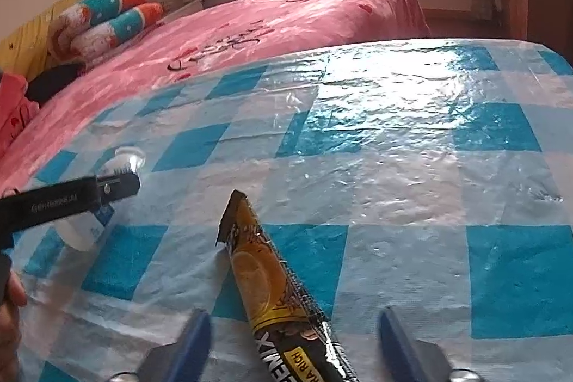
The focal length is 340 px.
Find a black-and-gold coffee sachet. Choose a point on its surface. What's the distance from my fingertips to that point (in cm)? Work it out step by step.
Where the fingertips would meet: at (302, 323), depth: about 12.9 cm
Black-and-gold coffee sachet: at (312, 355), depth: about 11.4 cm
Ahead = object depth - fingertip depth = 11.4 - 12.9 = -1.5 cm
Right of the fingertips: about 0.4 cm
Down from the fingertips: about 0.8 cm
Total distance = sqrt(ahead^2 + right^2 + down^2) = sqrt((-1.5)^2 + 0.4^2 + 0.8^2) = 1.7 cm
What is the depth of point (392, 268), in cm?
14.2
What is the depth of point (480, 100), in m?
0.202
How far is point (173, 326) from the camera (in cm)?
15.3
